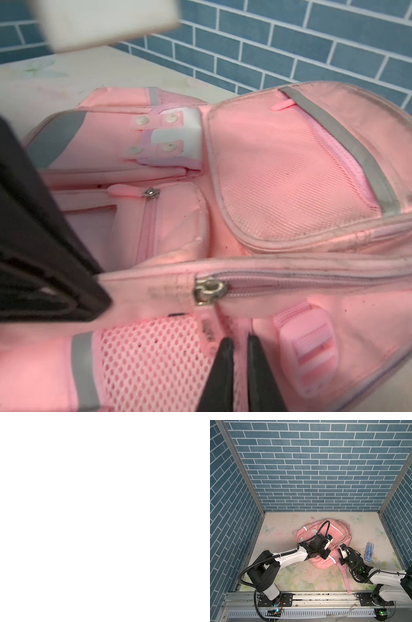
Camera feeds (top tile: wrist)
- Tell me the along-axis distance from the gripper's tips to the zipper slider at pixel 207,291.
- 12 mm
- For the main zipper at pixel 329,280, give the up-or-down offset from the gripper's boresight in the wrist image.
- up by 14 mm
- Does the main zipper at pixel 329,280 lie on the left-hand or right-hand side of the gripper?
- right
